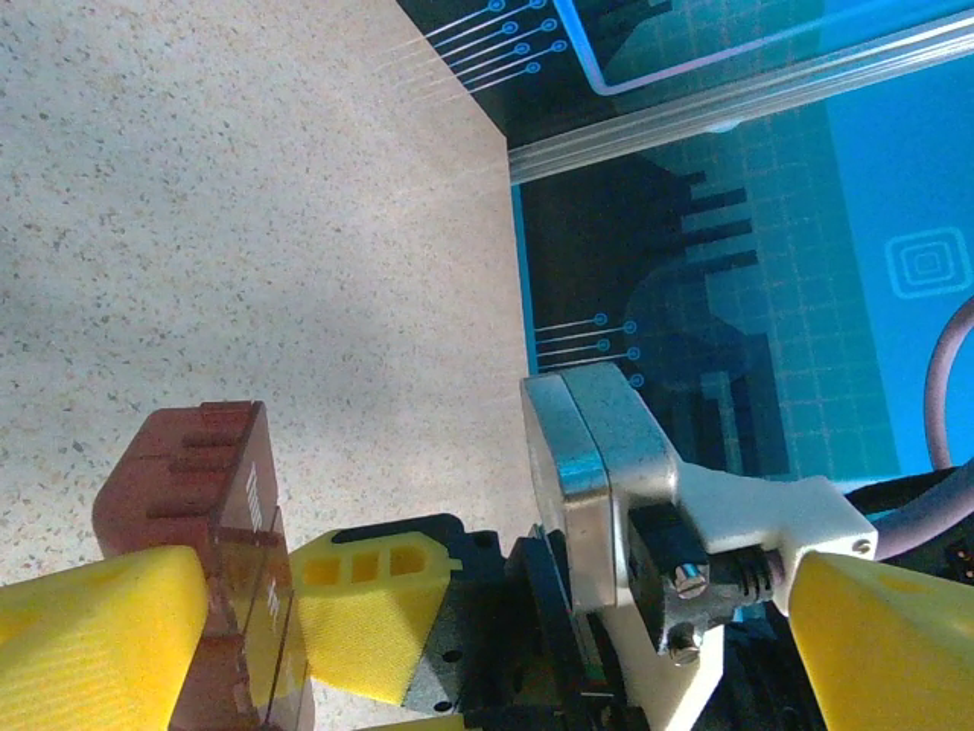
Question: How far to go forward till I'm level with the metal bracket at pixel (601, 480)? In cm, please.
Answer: 2.0

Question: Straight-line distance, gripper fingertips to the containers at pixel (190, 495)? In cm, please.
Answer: 5.2

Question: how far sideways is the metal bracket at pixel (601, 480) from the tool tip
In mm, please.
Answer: 19 to the right

